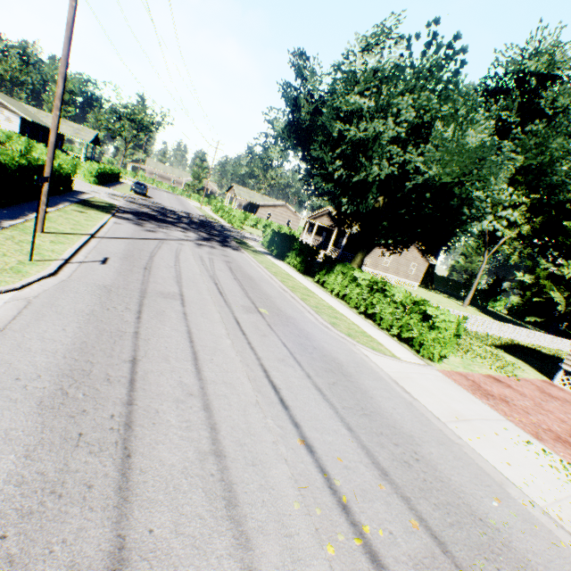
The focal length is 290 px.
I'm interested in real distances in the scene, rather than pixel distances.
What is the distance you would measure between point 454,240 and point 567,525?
33.1ft

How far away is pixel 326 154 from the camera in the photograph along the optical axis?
14.4 m

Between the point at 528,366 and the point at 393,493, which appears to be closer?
the point at 393,493

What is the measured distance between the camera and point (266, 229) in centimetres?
2859

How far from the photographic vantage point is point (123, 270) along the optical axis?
31.8 ft

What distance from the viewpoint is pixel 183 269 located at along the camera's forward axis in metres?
12.1

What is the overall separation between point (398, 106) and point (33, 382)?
14.8m

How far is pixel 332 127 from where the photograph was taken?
13984 mm

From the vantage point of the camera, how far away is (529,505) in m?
5.20

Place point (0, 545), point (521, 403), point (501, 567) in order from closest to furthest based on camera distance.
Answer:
point (0, 545) < point (501, 567) < point (521, 403)

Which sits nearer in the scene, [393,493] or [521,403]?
[393,493]

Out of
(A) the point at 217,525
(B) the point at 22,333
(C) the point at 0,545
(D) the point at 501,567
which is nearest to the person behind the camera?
(C) the point at 0,545

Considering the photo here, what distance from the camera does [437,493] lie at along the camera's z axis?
4734mm

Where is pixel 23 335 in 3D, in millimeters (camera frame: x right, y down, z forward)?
(-4604, 871, 5020)

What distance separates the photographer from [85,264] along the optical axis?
29.9 ft

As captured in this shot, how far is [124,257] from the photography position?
1109cm

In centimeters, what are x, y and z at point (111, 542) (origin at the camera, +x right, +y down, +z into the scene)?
(-166, 245, 272)

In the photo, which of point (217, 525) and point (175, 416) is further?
point (175, 416)

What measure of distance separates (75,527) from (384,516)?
373 centimetres

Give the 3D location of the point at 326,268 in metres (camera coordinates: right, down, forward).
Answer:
(2.61, -1.06, 18.39)

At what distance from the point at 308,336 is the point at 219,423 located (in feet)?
17.3

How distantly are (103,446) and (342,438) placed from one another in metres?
3.80

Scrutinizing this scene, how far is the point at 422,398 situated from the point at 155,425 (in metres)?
6.94
